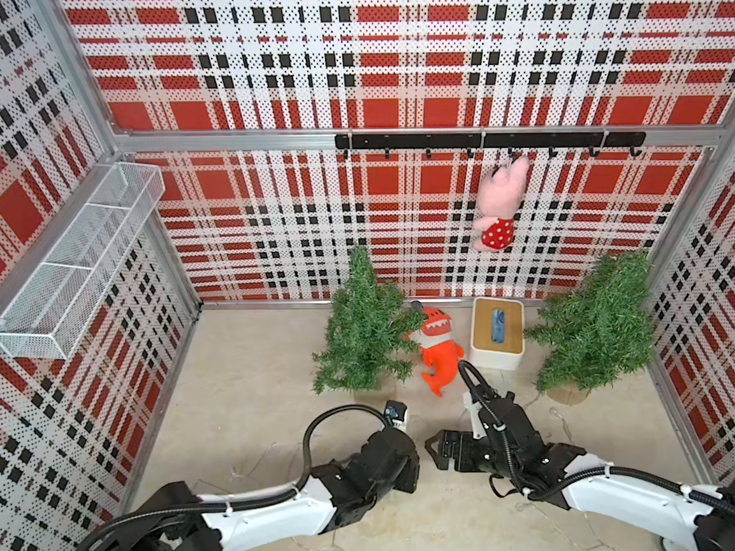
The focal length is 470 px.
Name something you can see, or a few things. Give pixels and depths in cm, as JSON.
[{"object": "white wooden tissue box", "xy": [498, 341], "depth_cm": 108.9}]
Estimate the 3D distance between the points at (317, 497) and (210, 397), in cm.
58.8
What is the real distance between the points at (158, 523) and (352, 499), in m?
0.243
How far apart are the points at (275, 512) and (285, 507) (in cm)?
1.8
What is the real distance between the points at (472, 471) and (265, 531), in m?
0.376
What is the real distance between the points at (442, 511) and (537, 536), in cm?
17.6
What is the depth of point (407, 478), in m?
0.769
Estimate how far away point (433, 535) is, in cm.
84.7
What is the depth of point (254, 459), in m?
0.962
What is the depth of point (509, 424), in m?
0.657
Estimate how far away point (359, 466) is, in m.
0.663
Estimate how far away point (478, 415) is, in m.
0.705
